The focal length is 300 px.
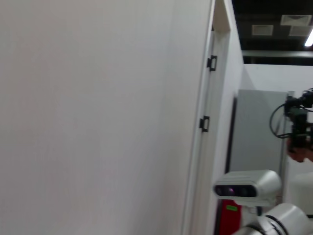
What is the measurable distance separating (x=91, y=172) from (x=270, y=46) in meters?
5.185

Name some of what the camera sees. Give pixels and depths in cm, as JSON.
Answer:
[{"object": "wall", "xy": [98, 118], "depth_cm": 58.3}]

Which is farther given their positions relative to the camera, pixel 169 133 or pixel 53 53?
pixel 169 133

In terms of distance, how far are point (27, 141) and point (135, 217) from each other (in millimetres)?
472

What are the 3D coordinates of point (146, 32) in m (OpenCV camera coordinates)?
(-0.020, -0.218, 0.750)

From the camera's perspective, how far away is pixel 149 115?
0.829 metres

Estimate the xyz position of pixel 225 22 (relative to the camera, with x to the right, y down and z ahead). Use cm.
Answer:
(40.9, -55.8, 173.2)

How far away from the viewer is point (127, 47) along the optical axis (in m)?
0.666

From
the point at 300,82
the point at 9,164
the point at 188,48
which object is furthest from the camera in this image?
the point at 300,82

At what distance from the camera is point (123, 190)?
2.373 ft

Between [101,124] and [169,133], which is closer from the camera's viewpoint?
[101,124]

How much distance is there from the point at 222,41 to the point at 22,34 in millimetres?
1623

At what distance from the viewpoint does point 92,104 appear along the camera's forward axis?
559 mm

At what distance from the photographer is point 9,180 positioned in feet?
1.299

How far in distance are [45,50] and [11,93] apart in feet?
0.279

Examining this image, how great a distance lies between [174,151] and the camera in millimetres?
1096

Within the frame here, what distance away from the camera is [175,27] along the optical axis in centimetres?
95.0

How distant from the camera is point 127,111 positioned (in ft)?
2.296
